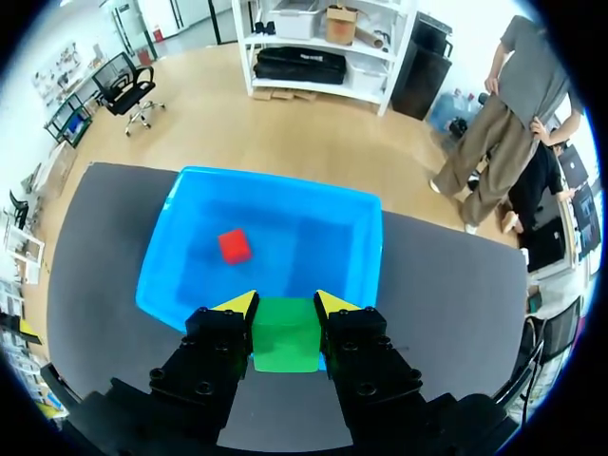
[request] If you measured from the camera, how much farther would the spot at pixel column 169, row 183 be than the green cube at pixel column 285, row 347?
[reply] 20.8 centimeters
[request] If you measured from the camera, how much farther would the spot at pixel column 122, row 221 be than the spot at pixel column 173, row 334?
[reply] 6.7 centimeters
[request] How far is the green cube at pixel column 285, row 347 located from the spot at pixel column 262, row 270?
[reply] 15.1 centimeters
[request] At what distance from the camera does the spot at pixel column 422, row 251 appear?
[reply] 23.8 centimeters
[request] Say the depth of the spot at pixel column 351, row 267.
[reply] 22.8 centimeters
